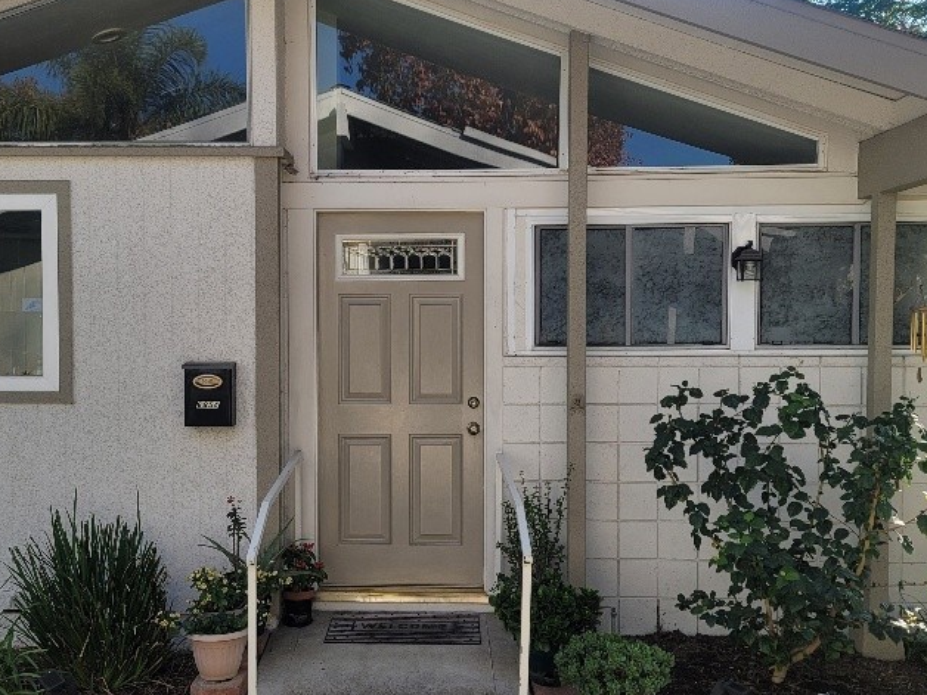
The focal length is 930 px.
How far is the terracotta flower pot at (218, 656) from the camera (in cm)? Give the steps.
Endpoints: (189, 643), (247, 643)
True span ≈ 25.5 cm
Span in the image = 247 − 189 = 58 px
Depth = focal length × true span / span in the image = 930 × 25.5 / 58 = 408.9 cm
